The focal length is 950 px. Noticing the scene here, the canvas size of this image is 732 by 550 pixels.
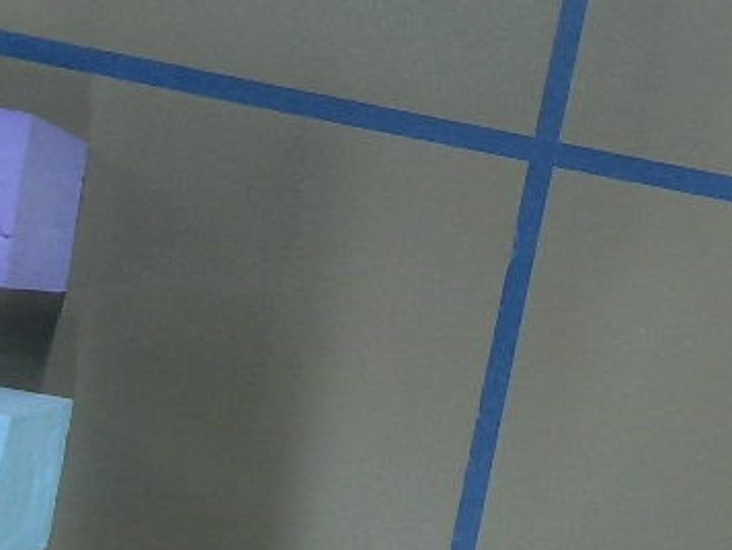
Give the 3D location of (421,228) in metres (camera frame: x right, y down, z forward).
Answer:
(0.022, -0.019, 0.381)

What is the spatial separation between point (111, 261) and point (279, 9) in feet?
0.401

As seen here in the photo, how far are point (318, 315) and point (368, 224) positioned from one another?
41 millimetres

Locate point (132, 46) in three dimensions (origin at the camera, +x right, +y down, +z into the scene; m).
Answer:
(-0.094, -0.092, 0.388)

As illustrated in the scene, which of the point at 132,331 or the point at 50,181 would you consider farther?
the point at 132,331

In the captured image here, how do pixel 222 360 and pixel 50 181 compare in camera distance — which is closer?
pixel 50 181

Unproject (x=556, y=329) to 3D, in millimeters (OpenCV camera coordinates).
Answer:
(77, 22, 378)

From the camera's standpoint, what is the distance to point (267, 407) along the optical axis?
14.99 inches

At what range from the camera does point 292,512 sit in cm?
37.9

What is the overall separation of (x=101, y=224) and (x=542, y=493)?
20.8 centimetres

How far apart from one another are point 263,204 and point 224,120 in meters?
0.037

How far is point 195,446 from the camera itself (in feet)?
1.250

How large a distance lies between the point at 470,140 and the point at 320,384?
115 mm

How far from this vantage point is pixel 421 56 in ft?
1.260

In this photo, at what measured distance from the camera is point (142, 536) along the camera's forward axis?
0.381 meters

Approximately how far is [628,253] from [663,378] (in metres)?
0.052

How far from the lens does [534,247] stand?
1.246ft

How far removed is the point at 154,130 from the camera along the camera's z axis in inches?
15.22

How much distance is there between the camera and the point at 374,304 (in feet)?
1.250

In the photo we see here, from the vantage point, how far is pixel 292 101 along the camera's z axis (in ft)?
1.263
